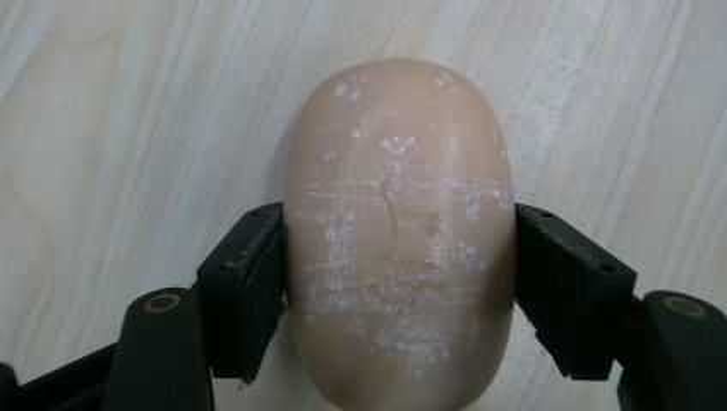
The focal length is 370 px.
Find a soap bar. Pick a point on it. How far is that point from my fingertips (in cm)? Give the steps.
Where the fingertips would meet: pixel (395, 230), depth ≈ 11.4 cm
Soap bar: pixel (400, 209), depth ≈ 7.5 cm
Ahead = object depth - fingertip depth = 7.5 - 11.4 = -3.9 cm
Right of the fingertips ≈ -0.2 cm
Down from the fingertips ≈ -0.7 cm
Straight-line distance = √(ahead² + right² + down²) = √((-3.9)² + (-0.2)² + (-0.7)²) = 4.0 cm
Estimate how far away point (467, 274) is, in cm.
7.6
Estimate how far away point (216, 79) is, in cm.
11.1
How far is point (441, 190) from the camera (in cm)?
7.6
